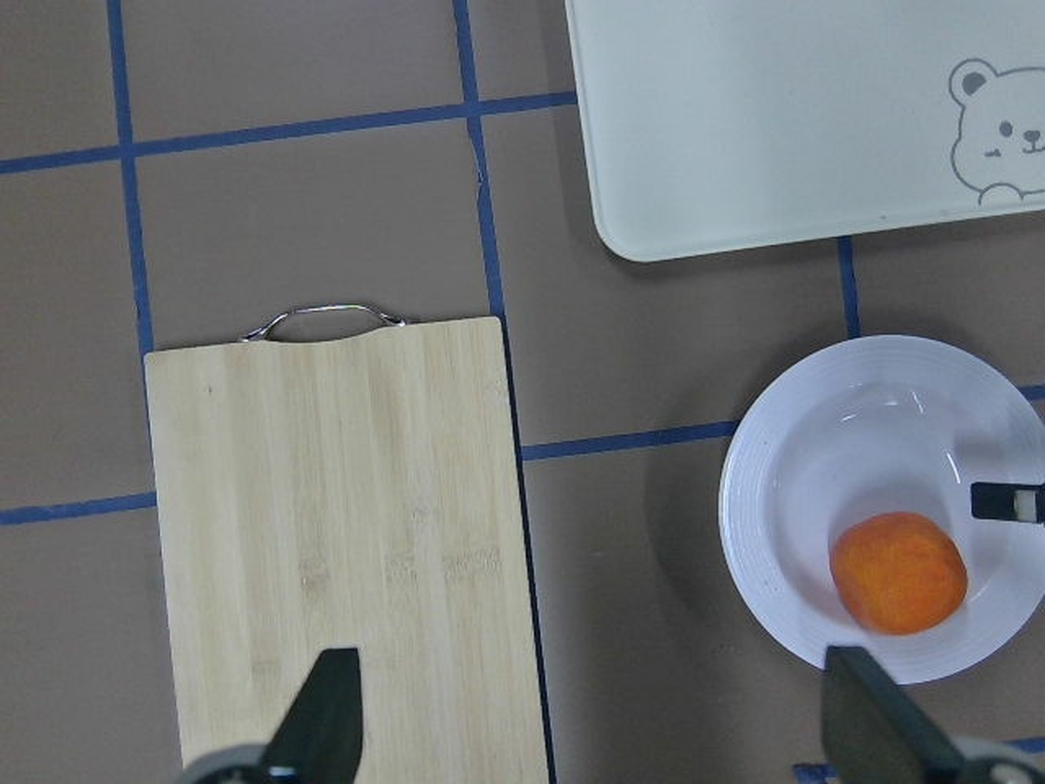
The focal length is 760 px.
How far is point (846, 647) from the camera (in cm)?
14.2
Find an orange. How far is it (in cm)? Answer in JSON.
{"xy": [898, 570], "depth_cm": 44.8}
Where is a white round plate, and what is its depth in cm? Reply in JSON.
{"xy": [887, 423], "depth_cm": 50.4}
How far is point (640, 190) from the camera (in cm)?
51.4
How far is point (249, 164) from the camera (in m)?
0.52
